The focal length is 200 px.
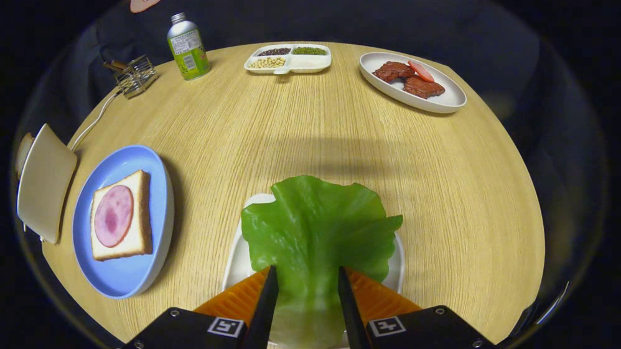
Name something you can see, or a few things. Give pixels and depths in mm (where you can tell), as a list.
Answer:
- leafy greens (316,234): 143 mm
- blue plate (123,274)

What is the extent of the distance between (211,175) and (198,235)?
7.7cm

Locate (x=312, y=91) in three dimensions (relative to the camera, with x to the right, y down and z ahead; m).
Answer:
(0.003, -0.149, 0.293)

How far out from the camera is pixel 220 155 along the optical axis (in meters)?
0.23

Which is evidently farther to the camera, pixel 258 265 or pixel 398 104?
pixel 398 104

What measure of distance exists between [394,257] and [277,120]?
226mm

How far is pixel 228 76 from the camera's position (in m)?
0.34

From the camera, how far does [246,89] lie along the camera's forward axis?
0.30 m

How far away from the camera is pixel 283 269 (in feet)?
0.43

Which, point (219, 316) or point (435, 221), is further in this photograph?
point (435, 221)

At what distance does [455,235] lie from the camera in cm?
16.6

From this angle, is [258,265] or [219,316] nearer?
[219,316]

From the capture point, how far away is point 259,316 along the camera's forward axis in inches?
2.86

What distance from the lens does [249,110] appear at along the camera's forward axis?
27.1cm

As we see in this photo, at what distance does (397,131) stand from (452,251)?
179 mm

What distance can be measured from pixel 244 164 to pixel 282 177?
48 mm

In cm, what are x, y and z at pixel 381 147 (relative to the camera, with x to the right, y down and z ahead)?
(8.4, -3.8, 23.0)

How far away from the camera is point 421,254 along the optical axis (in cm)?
15.7
